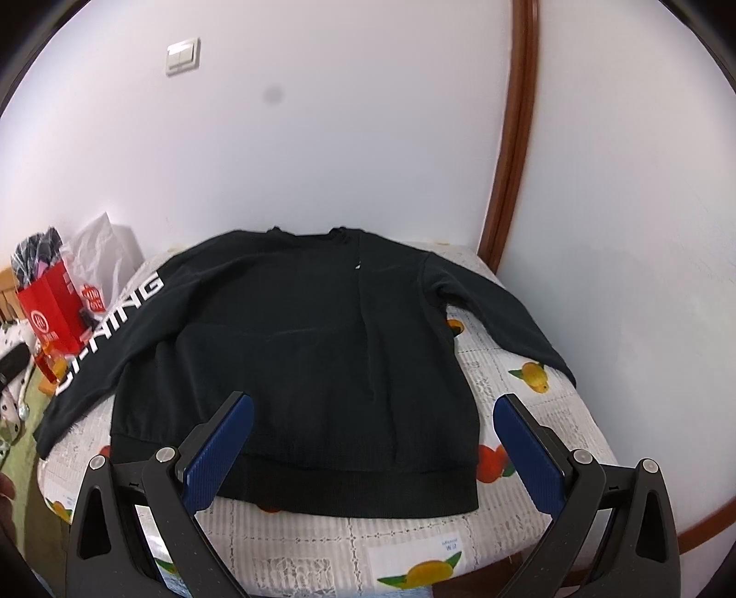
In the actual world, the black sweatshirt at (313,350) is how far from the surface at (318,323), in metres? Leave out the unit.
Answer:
0.061
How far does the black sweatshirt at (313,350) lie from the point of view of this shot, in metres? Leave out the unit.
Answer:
0.397
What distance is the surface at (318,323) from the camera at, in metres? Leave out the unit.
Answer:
0.445
